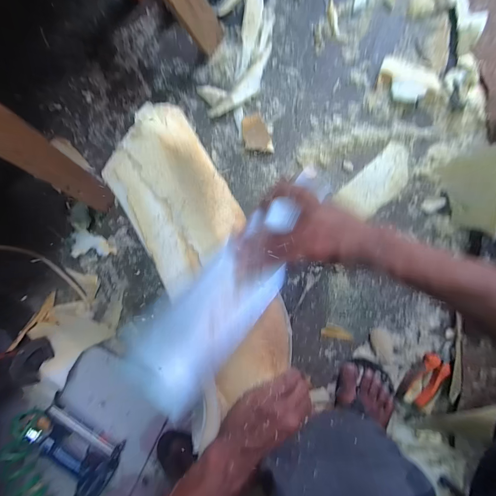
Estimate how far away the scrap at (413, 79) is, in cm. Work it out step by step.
Opposite edges: (379, 70), (438, 94)
Actual span across the view ≈ 12.3 cm
Span in the image = √((438 − 379)² + (94 − 70)²) = 64 px
Focal length ≈ 260 px
Depth = focal length × actual span ÷ span in the image = 260 × 12.3 ÷ 64 = 50.0 cm
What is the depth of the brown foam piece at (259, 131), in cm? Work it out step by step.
Opposite edges: (257, 113), (257, 152)
Actual span across the view ≈ 7.9 cm
Span in the image = 152 − 113 = 39 px
Depth = focal length × actual span ÷ span in the image = 260 × 7.9 ÷ 39 = 52.7 cm
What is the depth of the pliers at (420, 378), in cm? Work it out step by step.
Opposite edges: (438, 354), (408, 404)
Actual span across the view ≈ 11.8 cm
Span in the image = √((438 − 408)² + (404 − 354)²) = 58 px
Depth = focal length × actual span ÷ span in the image = 260 × 11.8 ÷ 58 = 52.9 cm
